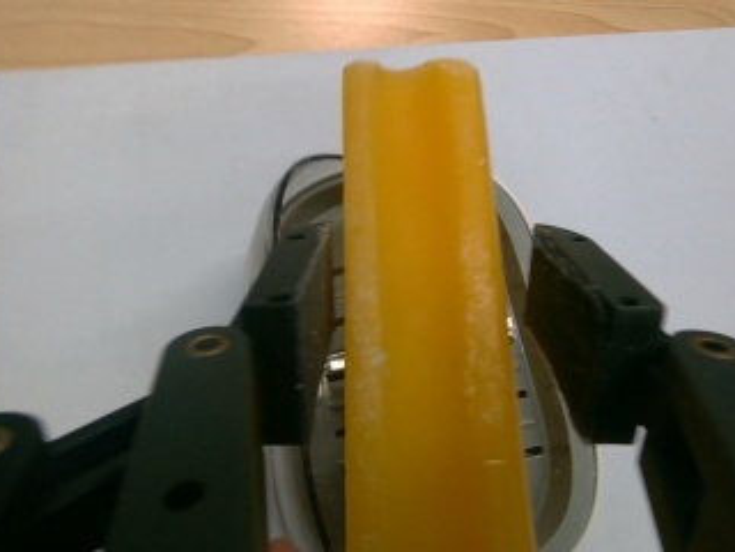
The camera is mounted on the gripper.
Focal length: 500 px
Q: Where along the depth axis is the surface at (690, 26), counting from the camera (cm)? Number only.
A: 28.1
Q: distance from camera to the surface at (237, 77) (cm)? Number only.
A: 22.1
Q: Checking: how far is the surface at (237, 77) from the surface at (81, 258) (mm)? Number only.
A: 99
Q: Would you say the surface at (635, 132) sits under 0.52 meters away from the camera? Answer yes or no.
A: yes
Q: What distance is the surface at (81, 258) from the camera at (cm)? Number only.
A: 19.0
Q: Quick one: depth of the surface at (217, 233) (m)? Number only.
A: 0.197
